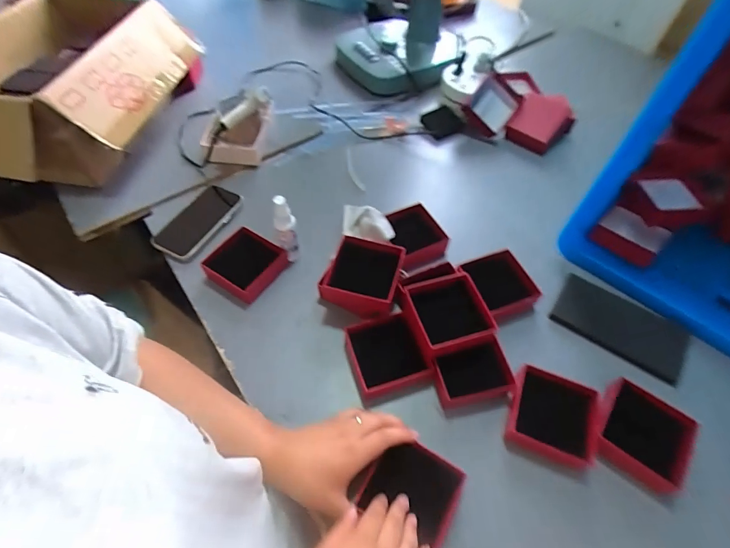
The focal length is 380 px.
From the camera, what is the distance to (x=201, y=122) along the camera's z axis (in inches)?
28.77

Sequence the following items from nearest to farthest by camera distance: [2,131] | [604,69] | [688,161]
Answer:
[2,131] → [688,161] → [604,69]

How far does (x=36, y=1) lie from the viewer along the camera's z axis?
2.303 feet

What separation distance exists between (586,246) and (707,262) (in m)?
0.177

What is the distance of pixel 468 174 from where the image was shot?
2.563ft

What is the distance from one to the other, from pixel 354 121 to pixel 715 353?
2.317 ft

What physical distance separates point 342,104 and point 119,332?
0.654 m

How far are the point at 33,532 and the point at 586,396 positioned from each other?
1.640 feet

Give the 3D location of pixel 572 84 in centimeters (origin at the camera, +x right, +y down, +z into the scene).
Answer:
(56.9, -52.1, 105.5)

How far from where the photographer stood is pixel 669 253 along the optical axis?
22.21 inches

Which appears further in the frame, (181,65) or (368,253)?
(181,65)

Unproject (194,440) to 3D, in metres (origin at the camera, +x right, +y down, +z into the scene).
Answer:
(-0.125, 0.122, 0.282)

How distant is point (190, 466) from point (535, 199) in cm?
74.8

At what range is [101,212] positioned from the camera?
0.618m

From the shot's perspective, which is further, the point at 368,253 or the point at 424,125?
the point at 424,125

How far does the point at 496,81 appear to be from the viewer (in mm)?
782

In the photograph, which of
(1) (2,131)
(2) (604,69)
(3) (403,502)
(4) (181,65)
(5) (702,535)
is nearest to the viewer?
(3) (403,502)

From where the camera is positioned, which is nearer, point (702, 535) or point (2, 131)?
point (702, 535)

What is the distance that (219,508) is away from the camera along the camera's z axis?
0.276 metres

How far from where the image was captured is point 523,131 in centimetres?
76.5

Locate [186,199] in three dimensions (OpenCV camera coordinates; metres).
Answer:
(-0.305, -0.127, 0.656)

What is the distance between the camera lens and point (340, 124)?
774mm

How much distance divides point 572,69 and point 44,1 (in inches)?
47.40
